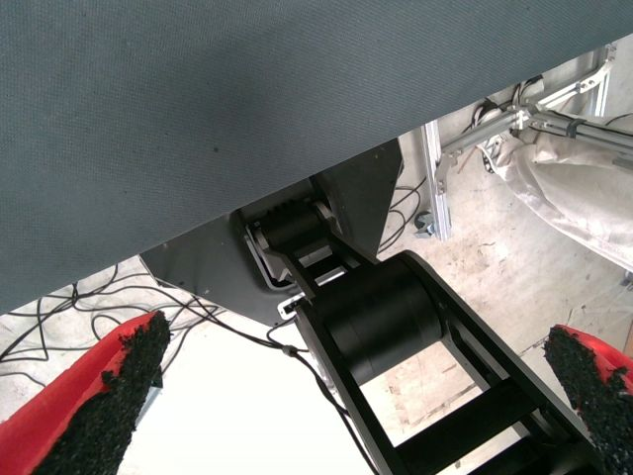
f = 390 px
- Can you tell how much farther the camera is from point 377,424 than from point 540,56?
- Around 17.5 cm deeper.
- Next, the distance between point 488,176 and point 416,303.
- Somewhere around 119.8 cm.
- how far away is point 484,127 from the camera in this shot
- Approximately 126.7 cm.
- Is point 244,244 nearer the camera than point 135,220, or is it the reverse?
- Point 135,220 is closer to the camera.
